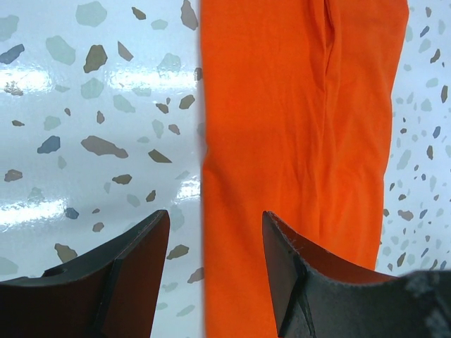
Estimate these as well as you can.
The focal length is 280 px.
Prompt: In this image, is the orange cloth at pixel (299, 72) less than 20 centimeters from the tips of the fingers?
Response: yes

